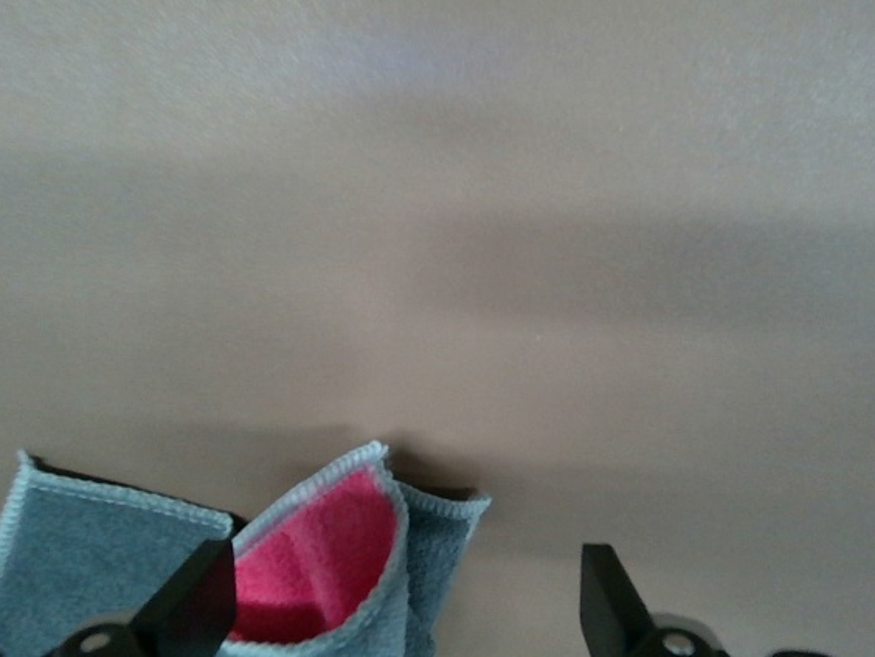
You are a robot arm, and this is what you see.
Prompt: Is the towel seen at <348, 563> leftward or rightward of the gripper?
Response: left

